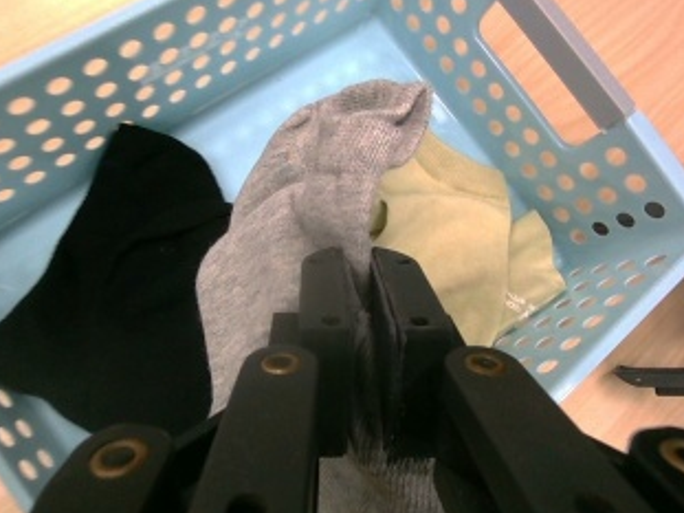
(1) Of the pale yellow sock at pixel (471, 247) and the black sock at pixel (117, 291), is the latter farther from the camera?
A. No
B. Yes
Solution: A
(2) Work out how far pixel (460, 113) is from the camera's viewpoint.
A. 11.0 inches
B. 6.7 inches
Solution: A
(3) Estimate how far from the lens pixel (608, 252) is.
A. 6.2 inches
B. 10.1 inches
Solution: B
